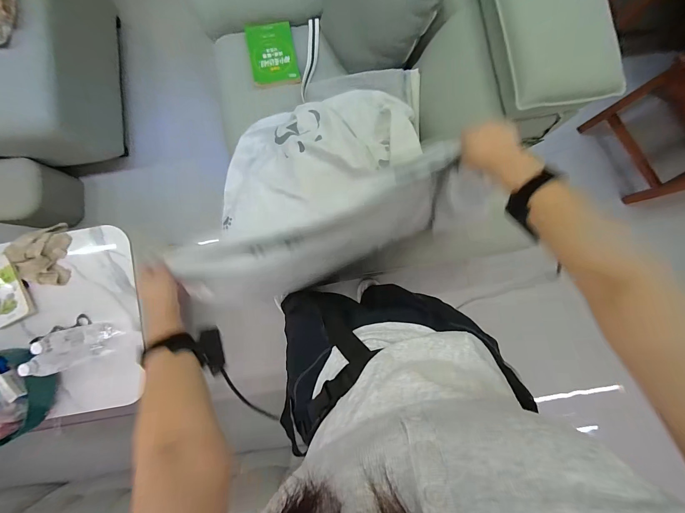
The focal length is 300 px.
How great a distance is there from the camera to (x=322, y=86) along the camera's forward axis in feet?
2.930

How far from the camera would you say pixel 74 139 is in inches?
46.19

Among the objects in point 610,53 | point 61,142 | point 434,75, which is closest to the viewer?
point 610,53

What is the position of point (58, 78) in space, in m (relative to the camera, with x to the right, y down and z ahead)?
(-1.008, -0.631, 1.066)

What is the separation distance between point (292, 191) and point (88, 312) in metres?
0.810

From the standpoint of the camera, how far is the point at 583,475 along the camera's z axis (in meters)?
0.158

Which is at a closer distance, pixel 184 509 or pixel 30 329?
pixel 184 509

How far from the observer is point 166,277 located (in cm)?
51.2

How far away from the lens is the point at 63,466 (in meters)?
1.264

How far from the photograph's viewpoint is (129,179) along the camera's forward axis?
139.4cm

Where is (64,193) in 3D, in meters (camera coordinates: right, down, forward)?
(-1.164, -0.265, 1.260)

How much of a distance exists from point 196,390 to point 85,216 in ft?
4.815

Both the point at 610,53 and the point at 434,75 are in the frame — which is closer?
the point at 610,53

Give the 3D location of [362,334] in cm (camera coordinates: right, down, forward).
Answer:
(2.7, 10.3, 39.9)

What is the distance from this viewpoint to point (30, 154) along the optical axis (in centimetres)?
111.9

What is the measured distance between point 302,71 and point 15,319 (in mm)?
1176

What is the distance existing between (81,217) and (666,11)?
7.947 feet

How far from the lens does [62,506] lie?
1177 millimetres

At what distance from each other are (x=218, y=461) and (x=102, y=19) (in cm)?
166.5

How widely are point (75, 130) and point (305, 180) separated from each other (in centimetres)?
105.2

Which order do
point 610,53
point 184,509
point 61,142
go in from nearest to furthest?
1. point 184,509
2. point 610,53
3. point 61,142

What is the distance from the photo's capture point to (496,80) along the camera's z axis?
2.253 ft

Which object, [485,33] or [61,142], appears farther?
[61,142]
